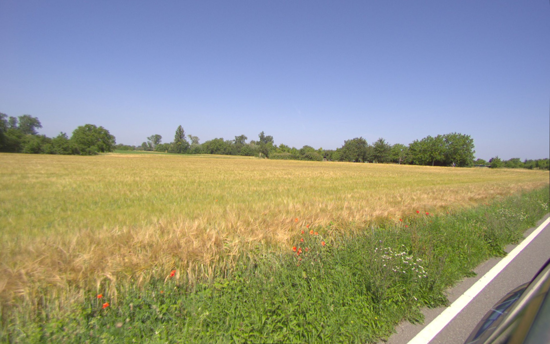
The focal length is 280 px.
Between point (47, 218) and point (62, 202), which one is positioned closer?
point (47, 218)

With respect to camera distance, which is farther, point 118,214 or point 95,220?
point 118,214

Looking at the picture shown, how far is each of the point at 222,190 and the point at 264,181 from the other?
524 cm

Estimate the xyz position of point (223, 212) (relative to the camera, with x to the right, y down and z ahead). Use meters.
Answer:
(-1.11, 0.97, 6.60)

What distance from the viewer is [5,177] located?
1256 cm

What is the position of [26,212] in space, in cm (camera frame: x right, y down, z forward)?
(-597, 103, 693)

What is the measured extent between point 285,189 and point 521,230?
864 cm

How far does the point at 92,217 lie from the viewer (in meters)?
6.71

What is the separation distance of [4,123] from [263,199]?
10119 cm

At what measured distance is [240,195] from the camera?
10.9 meters

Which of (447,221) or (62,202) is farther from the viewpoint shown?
(62,202)

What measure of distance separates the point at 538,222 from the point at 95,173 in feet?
66.3

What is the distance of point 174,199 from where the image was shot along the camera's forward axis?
946 centimetres

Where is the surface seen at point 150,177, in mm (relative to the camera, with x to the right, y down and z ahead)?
(-6869, 447, 16227)

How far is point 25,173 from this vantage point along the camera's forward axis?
15.1 m

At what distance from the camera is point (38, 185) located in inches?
417

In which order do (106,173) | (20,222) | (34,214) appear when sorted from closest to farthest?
(20,222)
(34,214)
(106,173)

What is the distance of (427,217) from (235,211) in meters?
4.90

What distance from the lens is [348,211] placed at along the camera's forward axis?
725 centimetres

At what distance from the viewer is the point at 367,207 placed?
24.8 feet

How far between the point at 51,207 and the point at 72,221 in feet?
7.09

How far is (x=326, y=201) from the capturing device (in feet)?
32.0

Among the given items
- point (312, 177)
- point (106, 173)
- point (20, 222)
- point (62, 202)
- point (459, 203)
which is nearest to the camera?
point (20, 222)
